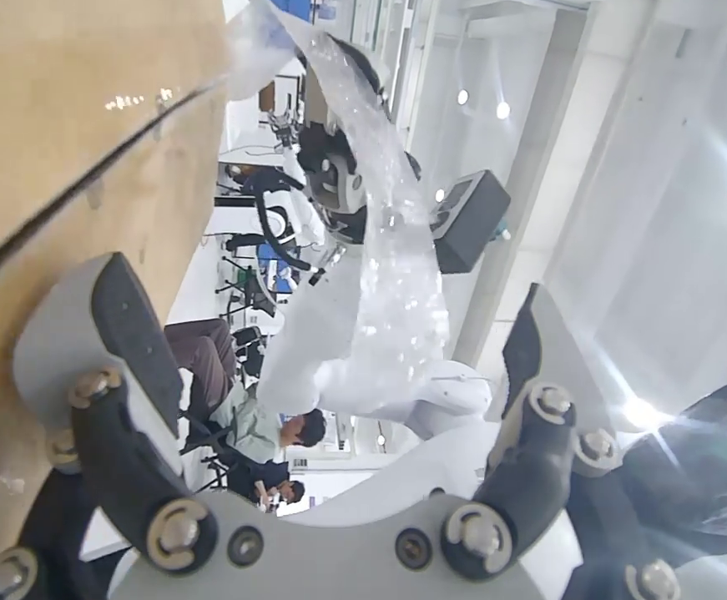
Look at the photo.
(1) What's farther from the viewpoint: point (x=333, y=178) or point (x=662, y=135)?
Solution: point (x=662, y=135)
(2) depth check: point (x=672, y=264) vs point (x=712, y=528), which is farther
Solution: point (x=672, y=264)
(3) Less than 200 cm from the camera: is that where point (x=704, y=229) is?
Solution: no
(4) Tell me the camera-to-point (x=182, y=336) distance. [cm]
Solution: 228
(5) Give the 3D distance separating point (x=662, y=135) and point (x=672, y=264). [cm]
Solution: 138
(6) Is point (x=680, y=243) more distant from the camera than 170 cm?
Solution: yes
